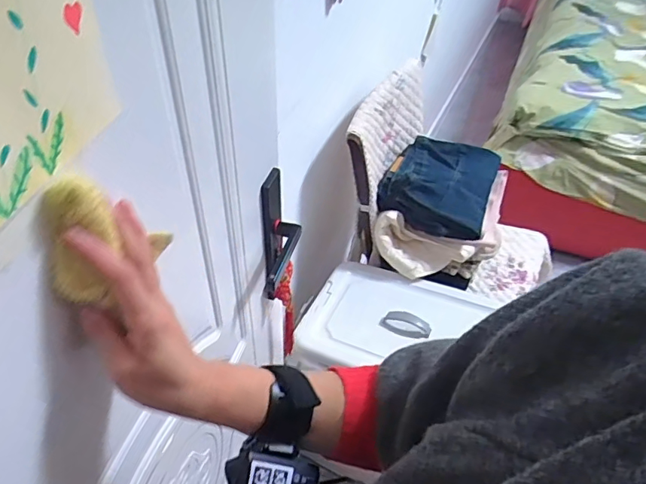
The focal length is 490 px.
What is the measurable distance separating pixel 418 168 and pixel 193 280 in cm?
91.4

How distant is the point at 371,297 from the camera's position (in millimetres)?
1204

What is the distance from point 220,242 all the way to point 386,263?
0.801 metres

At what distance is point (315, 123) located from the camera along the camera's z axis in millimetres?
1653

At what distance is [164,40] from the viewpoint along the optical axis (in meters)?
0.352

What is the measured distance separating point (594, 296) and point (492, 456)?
9.3cm

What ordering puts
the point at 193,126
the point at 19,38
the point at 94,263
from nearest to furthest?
the point at 19,38 → the point at 94,263 → the point at 193,126

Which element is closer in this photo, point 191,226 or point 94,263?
point 94,263

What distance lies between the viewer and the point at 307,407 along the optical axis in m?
0.358

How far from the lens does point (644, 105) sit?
176.3cm

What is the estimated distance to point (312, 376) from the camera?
0.408m

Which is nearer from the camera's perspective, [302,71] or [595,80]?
[302,71]

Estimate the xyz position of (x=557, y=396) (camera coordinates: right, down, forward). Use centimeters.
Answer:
(11.0, 7.5, 24.9)

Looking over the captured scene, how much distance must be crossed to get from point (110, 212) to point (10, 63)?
9.7 cm

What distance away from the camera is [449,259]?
1.266 meters

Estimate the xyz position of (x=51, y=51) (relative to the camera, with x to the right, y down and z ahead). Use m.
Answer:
(-0.141, -0.099, 0.246)

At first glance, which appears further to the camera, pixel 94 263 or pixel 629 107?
pixel 629 107

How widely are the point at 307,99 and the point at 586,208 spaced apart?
1.095m

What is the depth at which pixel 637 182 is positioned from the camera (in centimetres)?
177.1

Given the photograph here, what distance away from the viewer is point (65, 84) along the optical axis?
26.1cm

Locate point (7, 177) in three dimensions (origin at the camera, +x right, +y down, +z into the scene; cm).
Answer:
(-16.0, -3.3, 23.3)

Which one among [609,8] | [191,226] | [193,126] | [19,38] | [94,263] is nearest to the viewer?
[19,38]

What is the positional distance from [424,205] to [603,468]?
103.6 cm
